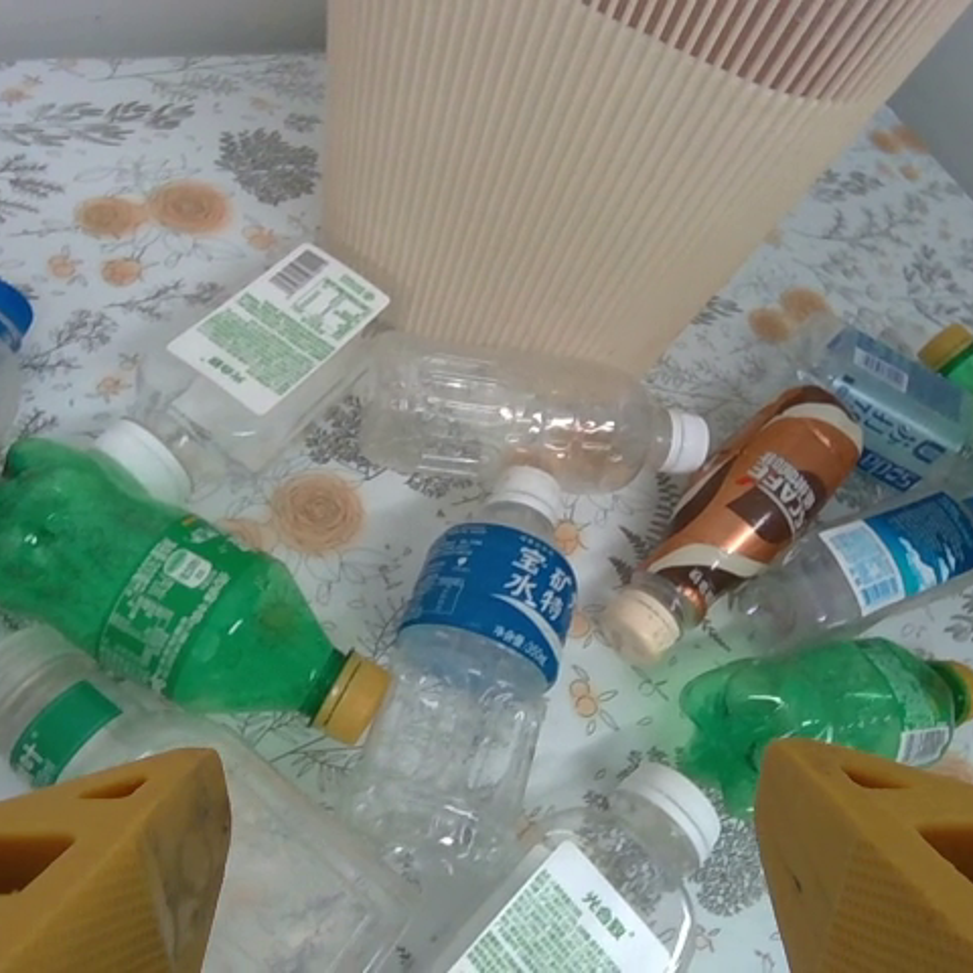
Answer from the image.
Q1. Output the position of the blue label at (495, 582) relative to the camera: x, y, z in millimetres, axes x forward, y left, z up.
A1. (294, -7, -35)

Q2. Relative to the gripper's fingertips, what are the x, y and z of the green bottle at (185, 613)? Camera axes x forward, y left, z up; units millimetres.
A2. (168, 97, -7)

